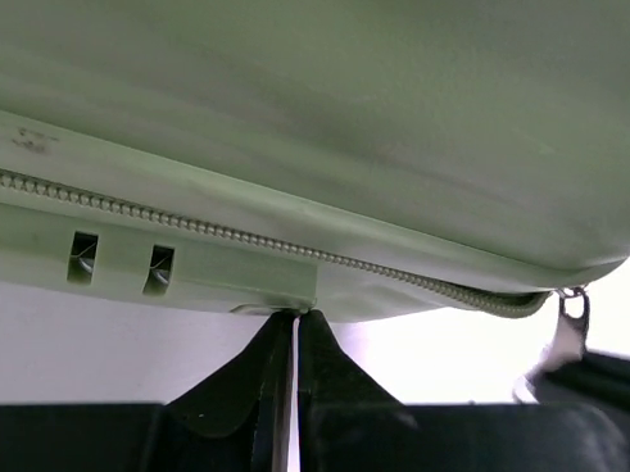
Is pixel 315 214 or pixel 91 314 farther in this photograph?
pixel 91 314

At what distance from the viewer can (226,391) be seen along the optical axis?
0.084m

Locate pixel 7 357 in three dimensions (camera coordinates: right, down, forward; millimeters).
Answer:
(-109, 43, 174)

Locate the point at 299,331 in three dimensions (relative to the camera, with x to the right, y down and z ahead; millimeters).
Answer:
(-4, 24, 123)

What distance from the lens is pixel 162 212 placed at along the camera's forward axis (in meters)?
0.106

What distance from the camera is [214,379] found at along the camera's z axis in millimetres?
91

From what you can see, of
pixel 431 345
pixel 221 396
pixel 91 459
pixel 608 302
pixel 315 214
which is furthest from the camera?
pixel 608 302

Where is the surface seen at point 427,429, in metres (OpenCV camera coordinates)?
(0.007, 0.013, 0.033)

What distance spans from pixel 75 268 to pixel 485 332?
0.219 meters

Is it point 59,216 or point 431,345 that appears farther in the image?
point 431,345

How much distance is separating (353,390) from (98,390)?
0.445ft

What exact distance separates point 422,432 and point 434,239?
89 millimetres

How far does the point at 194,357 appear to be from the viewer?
0.661 feet

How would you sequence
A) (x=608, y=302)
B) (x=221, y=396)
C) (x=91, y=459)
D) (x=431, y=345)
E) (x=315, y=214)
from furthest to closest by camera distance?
(x=608, y=302), (x=431, y=345), (x=315, y=214), (x=221, y=396), (x=91, y=459)

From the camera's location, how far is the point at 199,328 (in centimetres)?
20.5

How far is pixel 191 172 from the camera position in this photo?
0.095m

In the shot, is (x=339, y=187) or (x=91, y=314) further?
(x=91, y=314)

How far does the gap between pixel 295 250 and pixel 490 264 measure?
0.049m

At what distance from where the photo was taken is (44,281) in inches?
4.41

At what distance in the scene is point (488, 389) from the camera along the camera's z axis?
26.0 cm

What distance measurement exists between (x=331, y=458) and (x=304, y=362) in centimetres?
6.9

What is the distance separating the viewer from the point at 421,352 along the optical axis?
24.8cm

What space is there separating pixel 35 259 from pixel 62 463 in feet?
0.291
